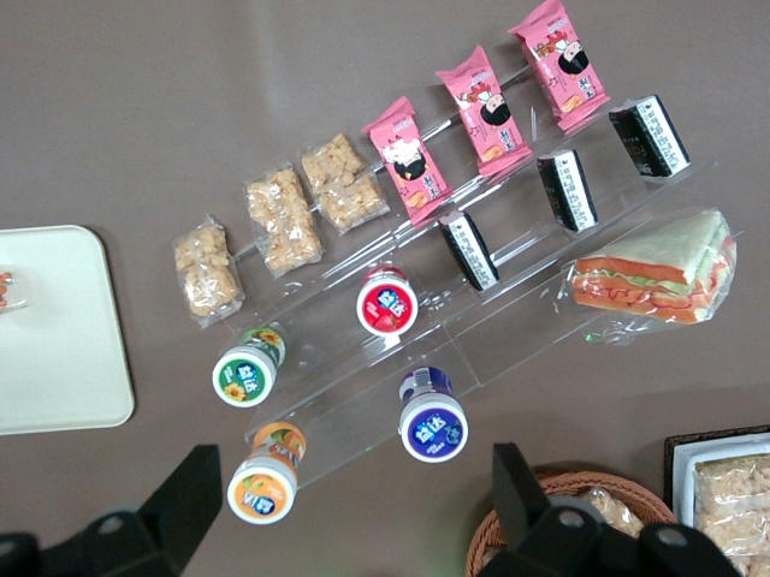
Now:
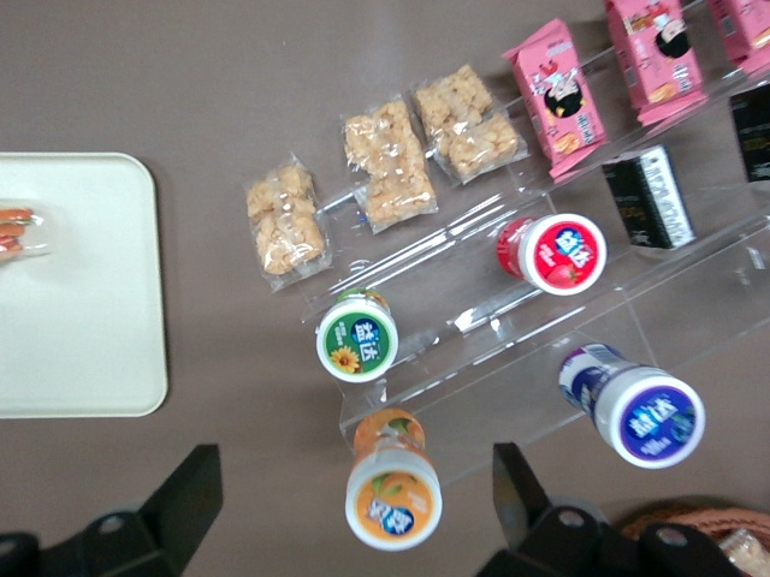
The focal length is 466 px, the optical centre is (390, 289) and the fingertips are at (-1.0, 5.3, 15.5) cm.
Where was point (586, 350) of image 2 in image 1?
[414, 373]
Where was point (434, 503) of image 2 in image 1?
[287, 492]
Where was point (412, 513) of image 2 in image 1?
[272, 500]
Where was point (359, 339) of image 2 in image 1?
[242, 377]
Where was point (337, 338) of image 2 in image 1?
[226, 377]
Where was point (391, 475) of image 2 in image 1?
[254, 476]
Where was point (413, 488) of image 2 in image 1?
[271, 484]
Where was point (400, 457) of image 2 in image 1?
[262, 463]
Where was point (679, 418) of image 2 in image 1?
[449, 429]
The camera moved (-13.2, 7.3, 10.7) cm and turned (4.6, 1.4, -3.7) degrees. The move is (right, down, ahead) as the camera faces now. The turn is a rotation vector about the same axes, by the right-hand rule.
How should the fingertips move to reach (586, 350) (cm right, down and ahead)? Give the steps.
Same point in image 1: (414, 373)
Lens distortion: small
Without the rotation = (414, 373) rotated by (-4.6, -1.4, 3.7) degrees = (396, 413)
Shift in x = 396 - 586 = -190 px
Pixels from centre = 396 - 390 = 6 px
Depth = (focal length * move right - pixels from centre * move ahead) / shift = (466 * (-13.2) - 6 * 10.7) / (-190) = (-6151.2 - 64.2) / (-190) = -6215.4 / (-190) = 32.7 cm
Right of the camera = (x - centre x) * depth / focal length = (586 - 390) * 32.7 / 466 = 13.8 cm
Down from the camera = (y - centre y) * depth / focal length = (350 - 289) * 32.7 / 466 = 4.3 cm
Offset = (right, down, depth) - fingertips = (13.8, 4.3, 32.7) - (-1.0, 5.3, 15.5) = (14.8, -1.0, 17.2) cm
Between the fingers? no
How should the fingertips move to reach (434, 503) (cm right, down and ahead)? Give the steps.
Same point in image 1: (287, 492)
Lens distortion: small
Without the rotation = (287, 492) rotated by (-4.6, -1.4, 3.7) degrees = (256, 532)
Shift in x = 256 - 434 = -178 px
Pixels from centre = 256 - 390 = -134 px
Depth = (focal length * move right - pixels from centre * move ahead) / shift = (466 * (-13.2) - (-134) * 10.7) / (-178) = (-6151.2 - (-1433.8)) / (-178) = -4717.4 / (-178) = 26.5 cm
Right of the camera ~ 2.6 cm
Down from the camera ~ 12.3 cm
Offset = (right, down, depth) - fingertips = (2.6, 12.3, 26.5) - (-1.0, 5.3, 15.5) = (3.6, 7.0, 11.0) cm
Between the fingers? no
